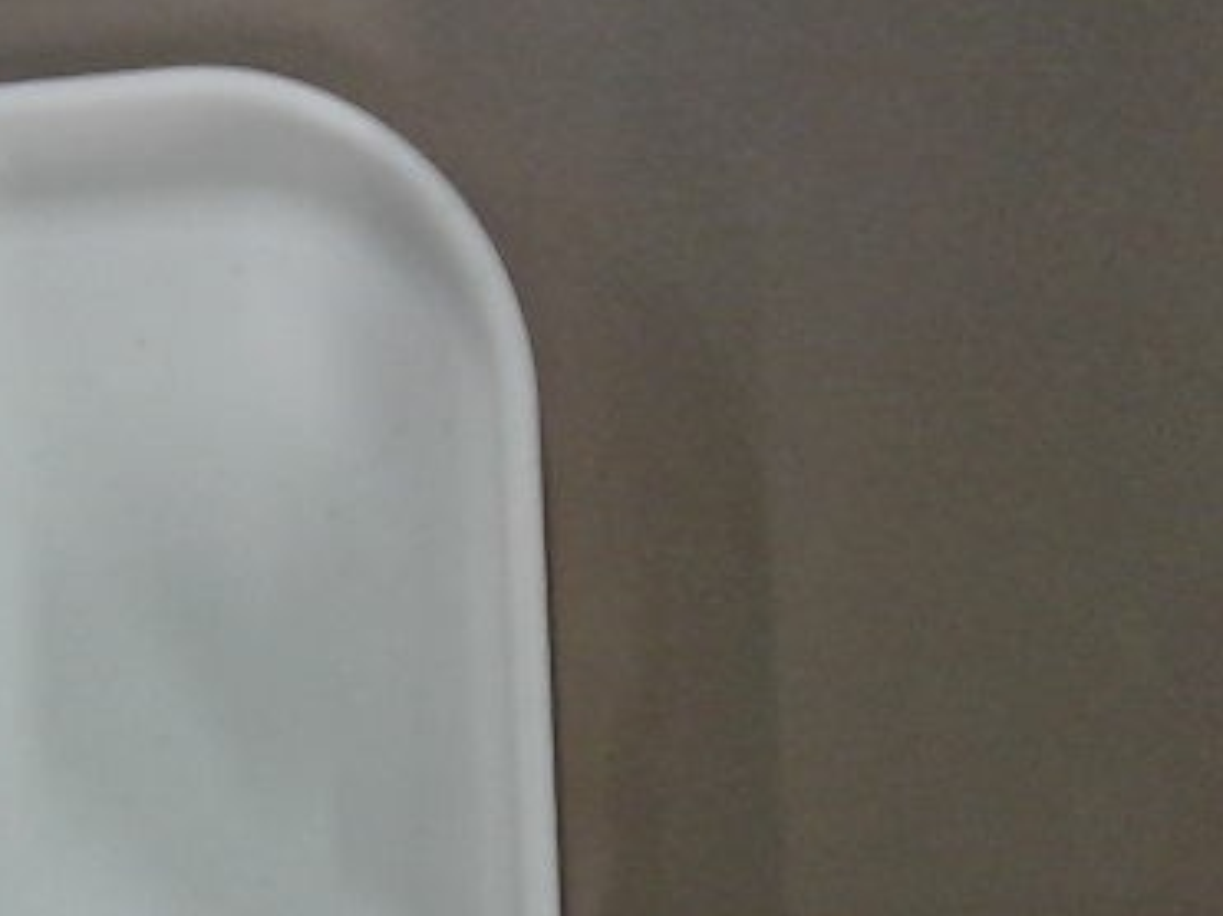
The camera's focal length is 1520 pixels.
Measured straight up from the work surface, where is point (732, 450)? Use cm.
0.0
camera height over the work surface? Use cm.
15.6
